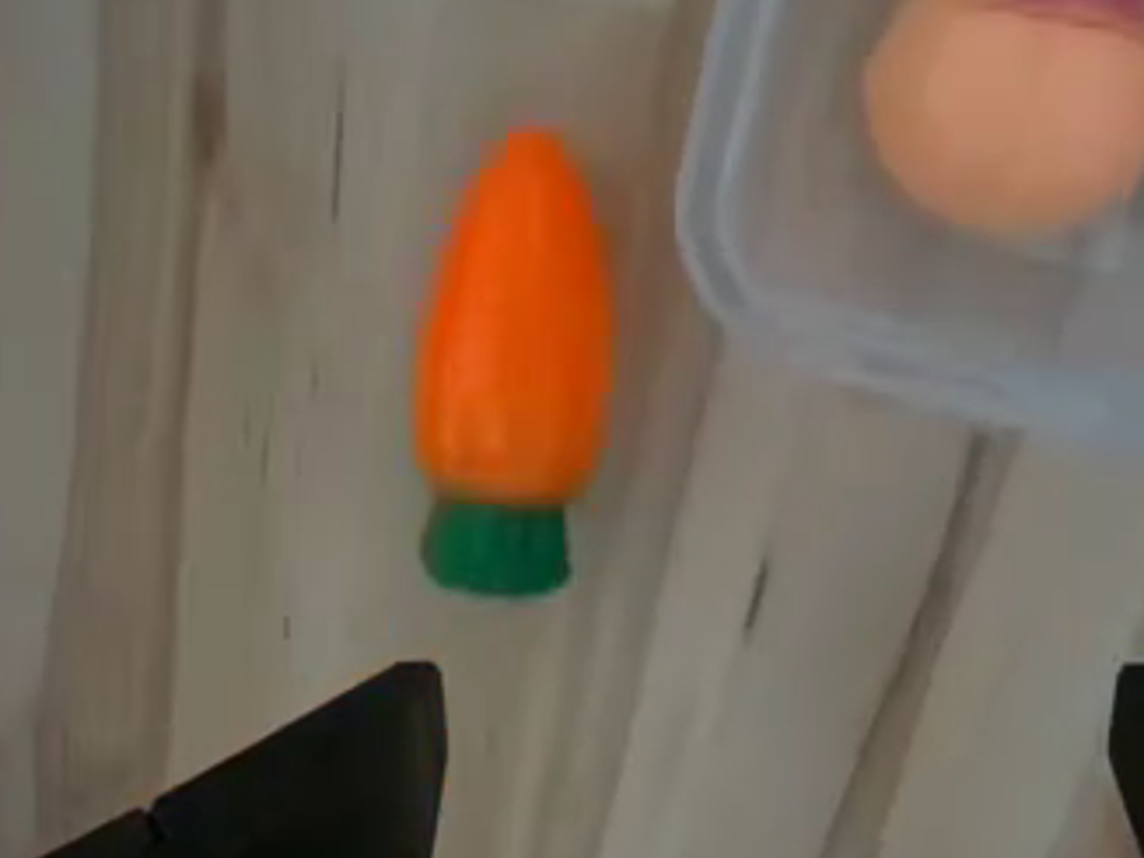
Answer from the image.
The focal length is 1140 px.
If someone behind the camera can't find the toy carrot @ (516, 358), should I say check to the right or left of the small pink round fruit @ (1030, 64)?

Left

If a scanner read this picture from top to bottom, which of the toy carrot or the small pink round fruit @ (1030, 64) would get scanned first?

The small pink round fruit

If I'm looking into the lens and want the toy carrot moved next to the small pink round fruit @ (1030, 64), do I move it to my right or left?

Left

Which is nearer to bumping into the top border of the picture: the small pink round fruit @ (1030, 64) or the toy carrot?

The small pink round fruit

